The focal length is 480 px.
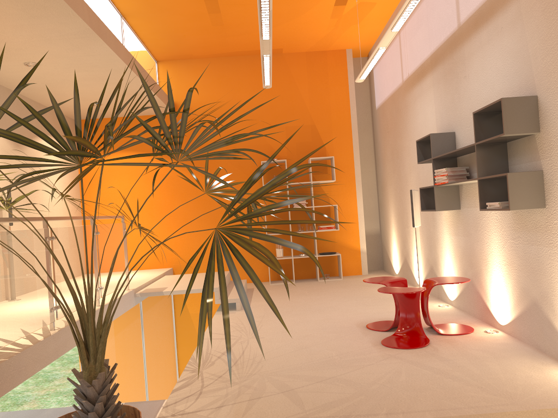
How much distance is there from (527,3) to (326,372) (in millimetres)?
2978

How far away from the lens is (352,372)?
338 centimetres

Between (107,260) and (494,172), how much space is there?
12.5 feet

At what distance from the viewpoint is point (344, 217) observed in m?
8.20

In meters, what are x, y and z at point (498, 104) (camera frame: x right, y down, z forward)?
(1.60, -0.76, 3.52)

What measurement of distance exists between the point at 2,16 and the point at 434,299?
5.21 metres

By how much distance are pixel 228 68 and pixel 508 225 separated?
18.5 ft

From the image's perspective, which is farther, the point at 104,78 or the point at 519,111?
the point at 104,78

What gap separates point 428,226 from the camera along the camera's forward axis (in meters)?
5.94

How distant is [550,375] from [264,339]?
91.1 inches

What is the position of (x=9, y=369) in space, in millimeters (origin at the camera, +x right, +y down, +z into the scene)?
(-1704, 1015, 3056)

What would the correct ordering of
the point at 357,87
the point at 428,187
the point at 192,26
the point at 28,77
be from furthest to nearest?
the point at 357,87, the point at 192,26, the point at 428,187, the point at 28,77

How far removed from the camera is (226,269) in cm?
816

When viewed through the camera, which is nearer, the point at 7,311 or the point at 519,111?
the point at 7,311

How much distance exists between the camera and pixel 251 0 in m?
6.10

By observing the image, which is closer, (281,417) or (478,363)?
(281,417)

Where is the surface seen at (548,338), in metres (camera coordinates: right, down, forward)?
(1.92, 0.92, 3.45)

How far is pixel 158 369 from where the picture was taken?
6.89 metres

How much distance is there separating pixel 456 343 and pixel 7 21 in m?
4.63

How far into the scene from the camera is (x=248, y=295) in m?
6.94

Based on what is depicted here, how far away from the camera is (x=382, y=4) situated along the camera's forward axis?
21.3 ft

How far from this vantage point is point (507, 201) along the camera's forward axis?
3.56 meters

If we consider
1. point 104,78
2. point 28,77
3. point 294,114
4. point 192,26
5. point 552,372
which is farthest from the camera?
point 294,114
